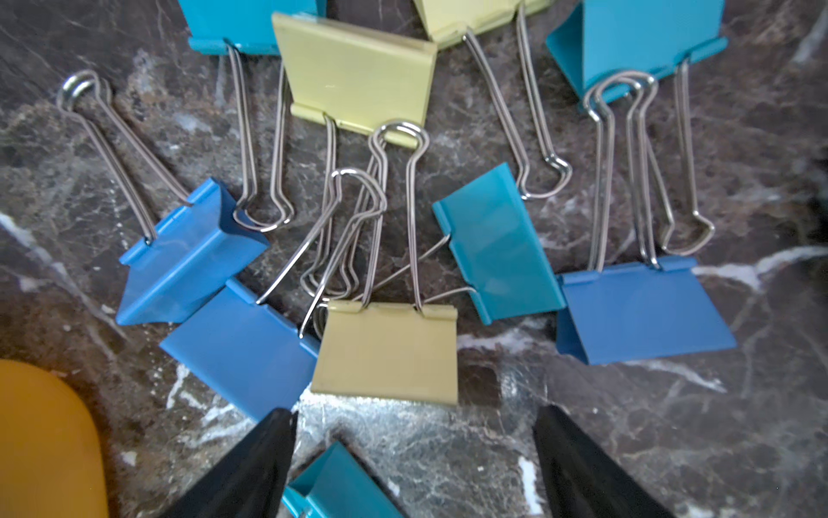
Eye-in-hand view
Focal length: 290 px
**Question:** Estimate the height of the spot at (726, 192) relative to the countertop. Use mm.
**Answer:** 0 millimeters

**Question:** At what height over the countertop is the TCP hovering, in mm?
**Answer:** 32 millimeters

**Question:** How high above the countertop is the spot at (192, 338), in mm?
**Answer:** 19 millimeters

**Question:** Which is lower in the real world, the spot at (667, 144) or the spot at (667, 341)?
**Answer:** the spot at (667, 144)

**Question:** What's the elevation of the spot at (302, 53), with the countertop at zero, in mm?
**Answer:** 23 millimeters

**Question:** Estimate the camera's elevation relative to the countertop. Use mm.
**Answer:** 123 millimeters

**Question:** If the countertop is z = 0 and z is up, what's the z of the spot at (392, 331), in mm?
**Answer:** 15 millimeters

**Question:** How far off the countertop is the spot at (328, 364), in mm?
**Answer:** 22 millimeters

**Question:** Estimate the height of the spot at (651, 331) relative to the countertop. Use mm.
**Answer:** 21 millimeters

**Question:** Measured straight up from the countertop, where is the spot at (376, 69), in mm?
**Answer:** 24 millimeters

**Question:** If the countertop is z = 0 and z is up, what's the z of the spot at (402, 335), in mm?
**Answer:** 16 millimeters

